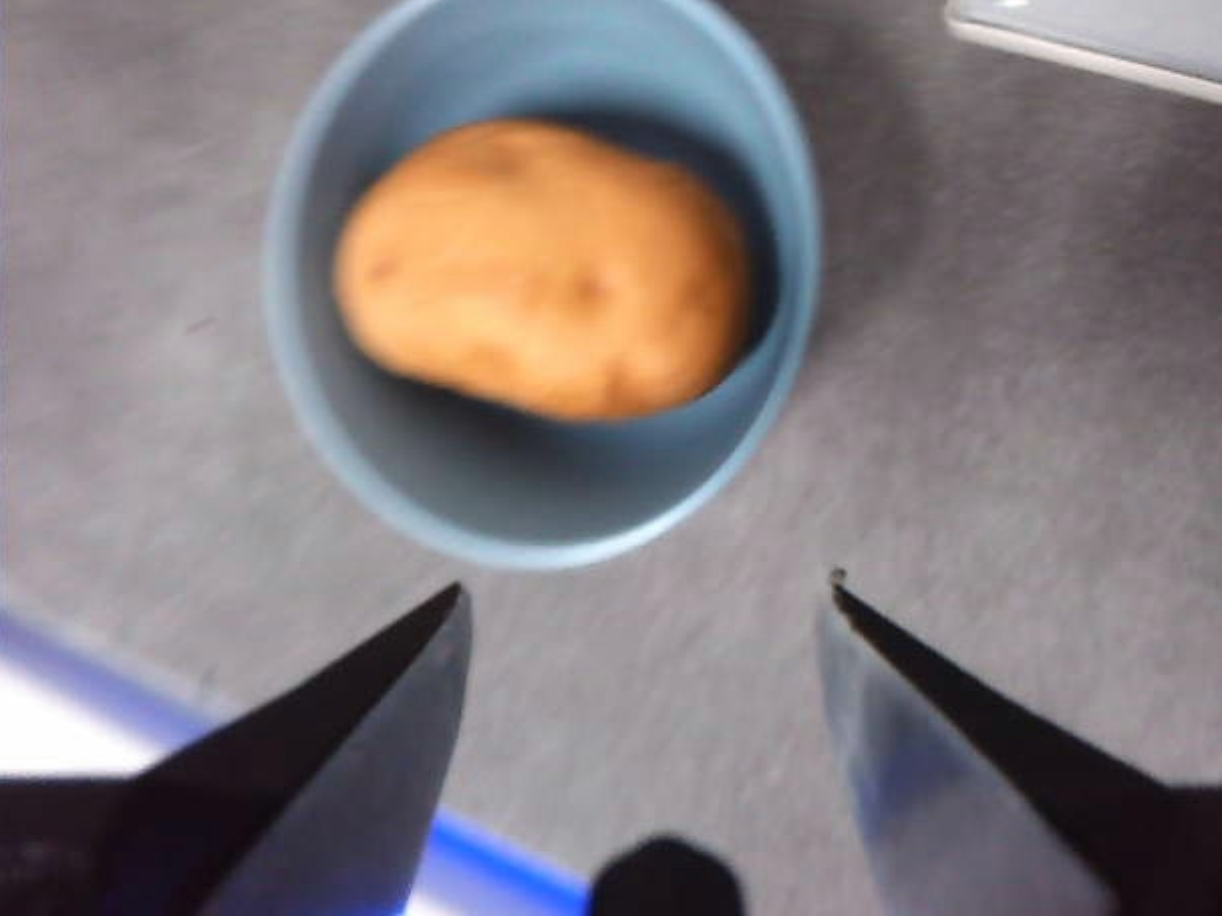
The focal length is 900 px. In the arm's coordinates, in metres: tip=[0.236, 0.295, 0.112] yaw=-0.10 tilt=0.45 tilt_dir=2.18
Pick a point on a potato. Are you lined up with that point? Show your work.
Potato: pixel (540, 270)
Where the gripper would land: (768, 521)
Gap right in the picture ~ -0.035 m
Gap up in the picture ~ 0.055 m
Picture right, in the arm's axes = (cos(yaw), sin(yaw)) = (cos(-0.10), sin(-0.10)) = (0.995, -0.100)
Picture up, in the arm's axes = (-sin(yaw), cos(yaw)) = (0.100, 0.995)
Move = gap right * picture right + gap up * picture up = -0.035 * (0.995, -0.100) + 0.055 * (0.100, 0.995) = (-0.029, 0.058) m
New position = tip + move = (0.236, 0.295) + (-0.029, 0.058) = (0.207, 0.353) m
Length of the move = sqrt((-0.029)**2 + 0.058**2) = 0.065 m
Lined up (within 0.02 m)? 0.065 >= 0.02, so no
